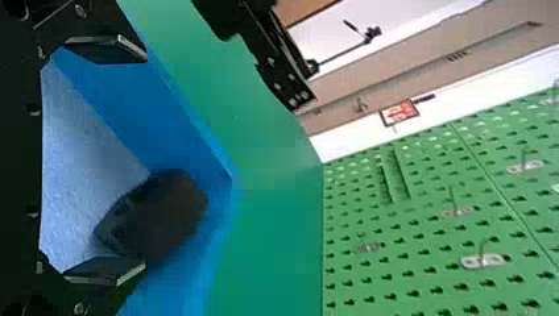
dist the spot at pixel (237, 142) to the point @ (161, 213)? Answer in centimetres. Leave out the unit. 36.1
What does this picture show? A wrist camera view of a dark gripper over a blue container with a dark, blurry object in it, beside a green pegboard with metal hooks.
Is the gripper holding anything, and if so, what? Nothing clearly gripped; a dark object is near one fingertip
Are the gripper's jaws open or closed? Open
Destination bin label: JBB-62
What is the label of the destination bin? JBB-62
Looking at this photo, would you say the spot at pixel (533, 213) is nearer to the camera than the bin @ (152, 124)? No.
